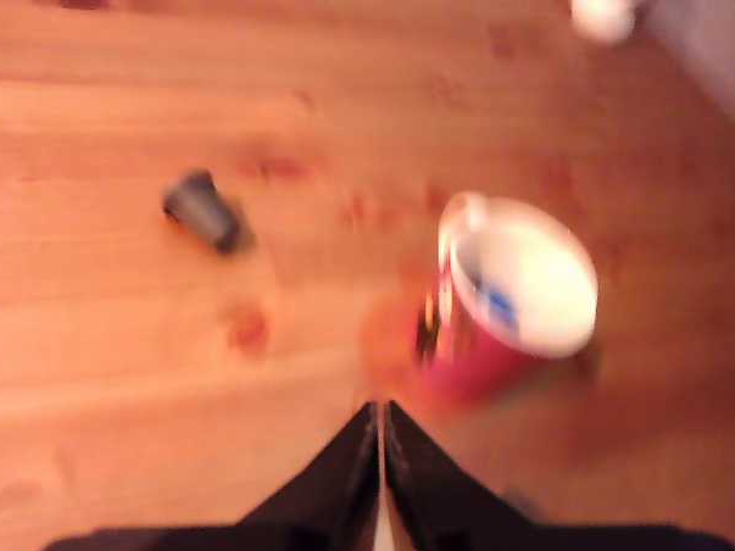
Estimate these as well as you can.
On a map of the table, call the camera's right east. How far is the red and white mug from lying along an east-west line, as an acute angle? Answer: 70°
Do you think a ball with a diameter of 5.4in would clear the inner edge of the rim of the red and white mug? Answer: No
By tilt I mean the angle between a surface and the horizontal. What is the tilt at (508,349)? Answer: 87°
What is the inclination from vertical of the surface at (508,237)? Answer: 11°
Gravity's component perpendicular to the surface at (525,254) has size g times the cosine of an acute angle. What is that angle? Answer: 80°
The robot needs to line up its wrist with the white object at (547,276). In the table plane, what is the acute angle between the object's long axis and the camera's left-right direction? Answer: 73°
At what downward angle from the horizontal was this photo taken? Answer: 49°
